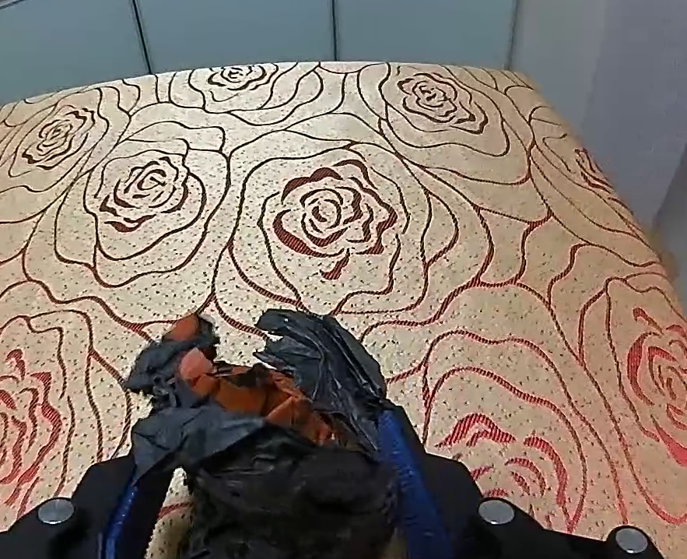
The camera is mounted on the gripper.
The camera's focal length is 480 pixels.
The surface at (51, 352) is less than 80 millimetres from camera, true? no
Which is at a greater distance from the camera, the surface at (541, 412) or the surface at (329, 540)? surface at (541, 412)
In three-dimensional space, how far apart are the surface at (541, 412) and the surface at (41, 142)? Answer in mm. Just the number. 340
Relative to the camera, is the surface at (163, 208) farther off than the surface at (41, 142)? no
Less than 100 millimetres between the lens and the surface at (527, 417)? no
Can you tell how far the surface at (61, 22) is from the camera? Answer in mm. Just the number. 694
